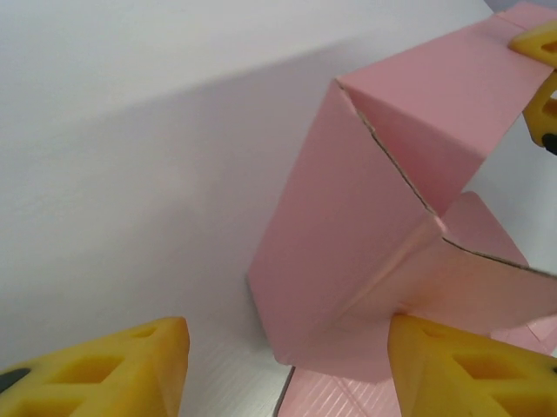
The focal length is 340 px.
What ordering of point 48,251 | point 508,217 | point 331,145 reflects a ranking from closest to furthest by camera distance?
1. point 331,145
2. point 48,251
3. point 508,217

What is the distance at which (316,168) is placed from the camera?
0.09 m

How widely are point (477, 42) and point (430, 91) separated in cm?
5.1

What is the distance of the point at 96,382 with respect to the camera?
0.232 ft

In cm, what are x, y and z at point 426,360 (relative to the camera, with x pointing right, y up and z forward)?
(3.1, -3.1, 7.0)

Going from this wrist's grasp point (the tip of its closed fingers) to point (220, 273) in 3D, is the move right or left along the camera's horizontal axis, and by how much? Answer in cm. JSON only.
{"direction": "left", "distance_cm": 2.6}

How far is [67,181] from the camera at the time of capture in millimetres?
133

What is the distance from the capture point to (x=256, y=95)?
20.1 cm

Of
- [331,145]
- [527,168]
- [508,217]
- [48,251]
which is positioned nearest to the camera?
[331,145]

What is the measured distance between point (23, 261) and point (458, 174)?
0.443 ft

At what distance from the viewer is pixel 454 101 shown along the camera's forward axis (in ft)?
0.26

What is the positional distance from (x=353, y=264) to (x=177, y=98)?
13.4cm

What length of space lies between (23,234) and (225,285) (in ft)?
0.25

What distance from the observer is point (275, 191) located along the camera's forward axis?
18.0 cm

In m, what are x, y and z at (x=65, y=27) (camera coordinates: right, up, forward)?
(-0.099, 0.085, 0.159)

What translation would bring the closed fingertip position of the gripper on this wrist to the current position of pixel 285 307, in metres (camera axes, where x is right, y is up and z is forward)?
(0.001, 0.001, 0.021)

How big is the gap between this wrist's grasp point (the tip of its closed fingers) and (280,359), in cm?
3.4

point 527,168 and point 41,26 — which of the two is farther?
point 527,168

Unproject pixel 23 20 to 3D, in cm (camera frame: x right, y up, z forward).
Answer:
(-11.2, 8.3, 15.0)

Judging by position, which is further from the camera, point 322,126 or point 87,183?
point 87,183

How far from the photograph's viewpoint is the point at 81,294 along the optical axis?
0.12 m

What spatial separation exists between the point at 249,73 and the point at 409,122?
0.15 meters

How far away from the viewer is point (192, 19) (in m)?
0.20

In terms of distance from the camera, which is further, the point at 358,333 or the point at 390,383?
the point at 390,383

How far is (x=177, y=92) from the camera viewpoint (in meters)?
0.17

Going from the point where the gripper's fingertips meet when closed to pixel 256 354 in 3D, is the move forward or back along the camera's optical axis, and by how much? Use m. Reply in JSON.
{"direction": "forward", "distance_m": 0.048}

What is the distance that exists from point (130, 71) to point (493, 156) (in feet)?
1.04
